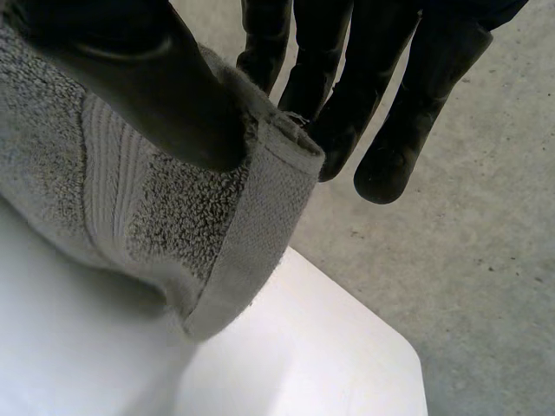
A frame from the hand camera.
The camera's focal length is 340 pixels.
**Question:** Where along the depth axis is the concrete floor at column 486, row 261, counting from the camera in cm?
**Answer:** 61.4 cm

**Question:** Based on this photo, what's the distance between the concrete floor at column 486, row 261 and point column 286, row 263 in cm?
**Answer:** 36.2 cm

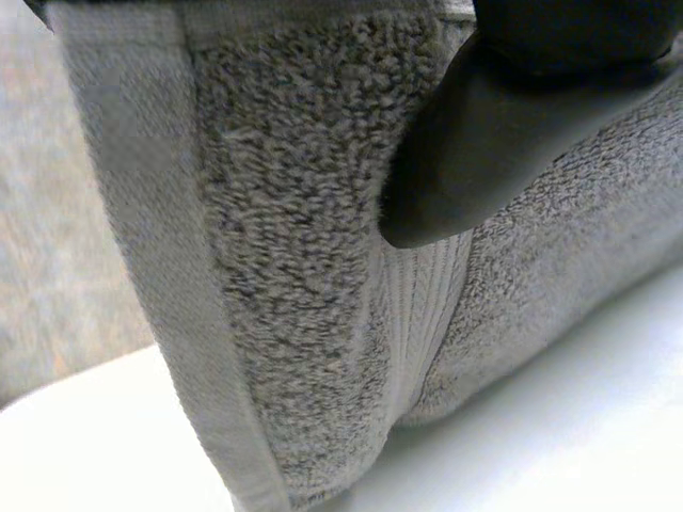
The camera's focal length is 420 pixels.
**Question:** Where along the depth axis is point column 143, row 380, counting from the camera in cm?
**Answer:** 54.7 cm

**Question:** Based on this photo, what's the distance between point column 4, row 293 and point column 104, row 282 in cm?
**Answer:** 11.8 cm

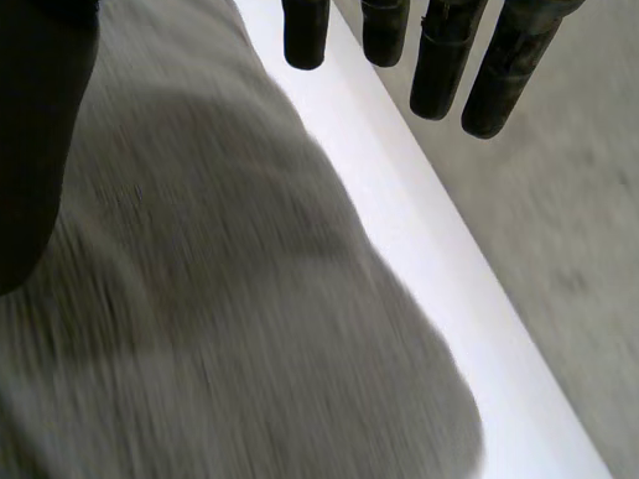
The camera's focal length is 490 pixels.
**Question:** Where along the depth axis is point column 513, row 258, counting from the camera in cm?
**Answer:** 59.8 cm

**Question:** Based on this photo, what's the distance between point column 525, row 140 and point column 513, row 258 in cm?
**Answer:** 14.0 cm

